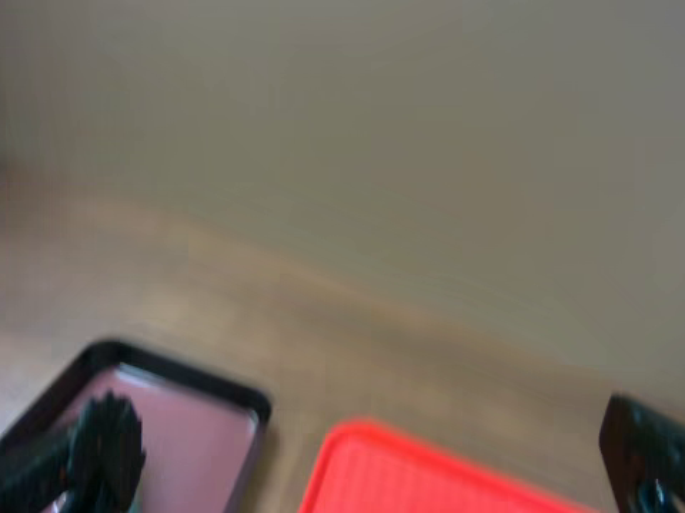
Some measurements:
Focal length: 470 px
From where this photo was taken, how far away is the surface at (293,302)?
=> 640 millimeters
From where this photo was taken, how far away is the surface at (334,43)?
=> 531 millimeters
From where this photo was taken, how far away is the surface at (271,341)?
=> 577 millimeters
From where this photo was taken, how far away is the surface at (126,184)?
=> 692 millimeters
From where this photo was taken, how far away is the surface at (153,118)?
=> 629 millimeters
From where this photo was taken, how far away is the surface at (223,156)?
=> 636 millimeters
